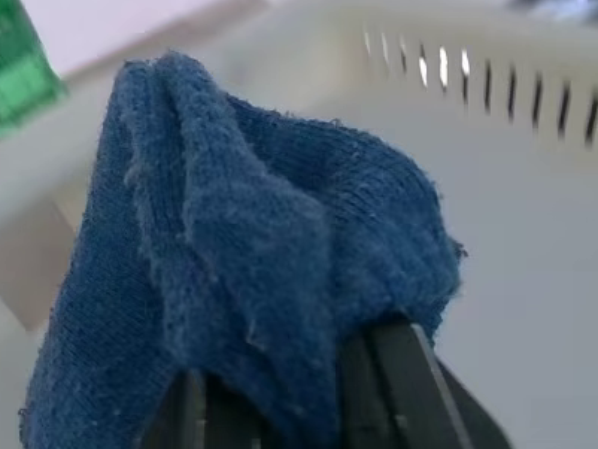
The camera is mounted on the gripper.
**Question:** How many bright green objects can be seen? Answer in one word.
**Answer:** One

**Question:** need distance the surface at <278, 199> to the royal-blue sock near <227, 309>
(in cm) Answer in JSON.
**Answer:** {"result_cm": 1.7}

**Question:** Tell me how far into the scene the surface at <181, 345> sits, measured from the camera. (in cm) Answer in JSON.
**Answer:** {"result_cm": 6.8}

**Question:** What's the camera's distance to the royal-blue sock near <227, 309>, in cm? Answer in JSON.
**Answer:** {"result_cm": 6.8}

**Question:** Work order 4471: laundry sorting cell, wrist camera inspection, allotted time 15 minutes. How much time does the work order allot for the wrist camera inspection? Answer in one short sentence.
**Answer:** The work order allots 15 minutes.

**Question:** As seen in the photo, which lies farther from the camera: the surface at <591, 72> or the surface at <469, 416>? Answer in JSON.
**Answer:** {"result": "surface at <591, 72>"}

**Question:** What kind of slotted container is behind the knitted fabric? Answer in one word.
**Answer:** Basket

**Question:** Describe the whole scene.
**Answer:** A dark gripper at the bottom of the photo holds a piece of blue knitted fabric that looks like a sock. Behind it is a blurry, pale plastic basket with a row of slots along its side. Part of something bright green shows in the upper left corner.

